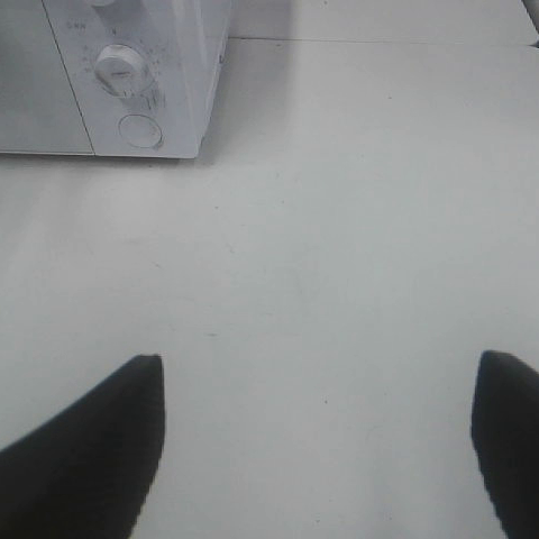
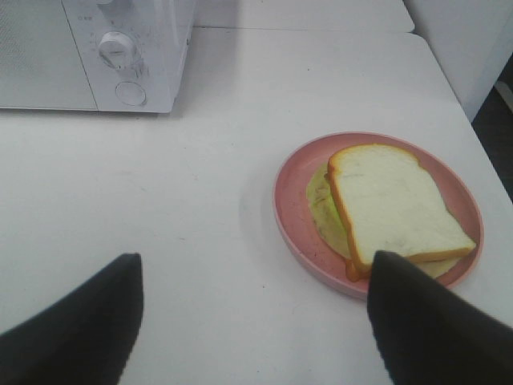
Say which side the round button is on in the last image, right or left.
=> Left.
